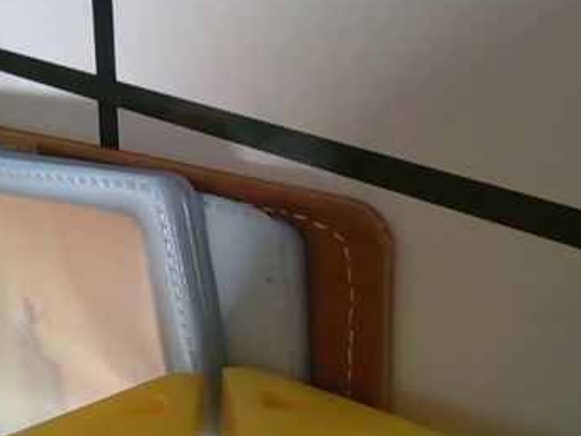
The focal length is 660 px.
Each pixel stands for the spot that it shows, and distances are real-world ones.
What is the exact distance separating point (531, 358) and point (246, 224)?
0.114ft

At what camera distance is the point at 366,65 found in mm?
70

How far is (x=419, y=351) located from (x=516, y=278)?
1.6 centimetres

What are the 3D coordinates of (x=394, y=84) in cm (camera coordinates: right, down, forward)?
(1.1, -1.4, 6.9)

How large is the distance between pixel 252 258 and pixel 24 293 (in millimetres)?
44

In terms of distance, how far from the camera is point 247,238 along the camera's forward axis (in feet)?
0.275

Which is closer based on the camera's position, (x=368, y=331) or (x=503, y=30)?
(x=503, y=30)

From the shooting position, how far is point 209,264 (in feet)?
0.288

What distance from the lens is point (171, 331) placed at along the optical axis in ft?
0.300

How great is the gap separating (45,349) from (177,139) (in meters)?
0.046

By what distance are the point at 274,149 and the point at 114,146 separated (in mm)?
28

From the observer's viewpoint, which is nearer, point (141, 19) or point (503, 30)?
point (503, 30)

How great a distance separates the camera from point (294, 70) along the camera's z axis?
7.5 cm

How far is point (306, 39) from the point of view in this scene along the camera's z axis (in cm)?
7.2

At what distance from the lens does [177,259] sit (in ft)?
0.281

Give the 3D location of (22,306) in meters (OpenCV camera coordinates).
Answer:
(-0.044, 0.015, 0.107)

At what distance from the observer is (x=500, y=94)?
0.212 ft

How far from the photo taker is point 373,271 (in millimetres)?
79

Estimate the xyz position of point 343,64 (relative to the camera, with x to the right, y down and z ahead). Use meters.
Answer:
(0.006, -0.017, 0.071)

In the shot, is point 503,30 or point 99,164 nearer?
point 503,30

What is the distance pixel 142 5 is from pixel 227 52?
14 mm
